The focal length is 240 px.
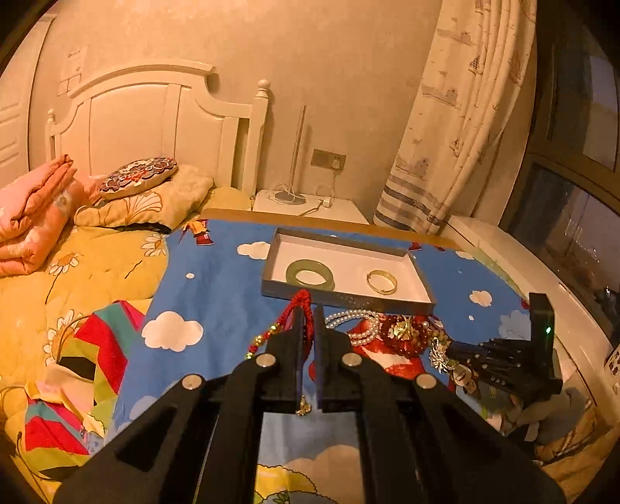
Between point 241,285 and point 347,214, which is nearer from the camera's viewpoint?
point 241,285

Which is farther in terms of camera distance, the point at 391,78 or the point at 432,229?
the point at 391,78

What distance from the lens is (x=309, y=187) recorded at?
1241mm

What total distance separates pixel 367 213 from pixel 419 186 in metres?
0.447

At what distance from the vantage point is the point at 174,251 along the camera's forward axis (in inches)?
15.58

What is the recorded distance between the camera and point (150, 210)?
0.705m

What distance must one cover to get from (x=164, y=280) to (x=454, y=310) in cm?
52.3

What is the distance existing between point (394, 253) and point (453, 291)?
16.2cm

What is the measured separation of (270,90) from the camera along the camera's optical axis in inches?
37.06

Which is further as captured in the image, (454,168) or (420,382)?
(454,168)

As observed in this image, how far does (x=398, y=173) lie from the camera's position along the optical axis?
3.181 feet

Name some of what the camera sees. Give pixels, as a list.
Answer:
- red braided cord ornament (301, 298)

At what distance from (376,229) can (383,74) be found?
917 millimetres

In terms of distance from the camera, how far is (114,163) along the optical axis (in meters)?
0.928

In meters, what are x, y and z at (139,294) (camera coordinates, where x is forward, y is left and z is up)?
(0.470, 0.411, -0.096)

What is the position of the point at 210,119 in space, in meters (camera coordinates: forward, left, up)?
(0.933, 0.464, 0.642)

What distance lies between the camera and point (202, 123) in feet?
3.077

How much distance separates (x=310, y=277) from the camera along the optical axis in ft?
1.328
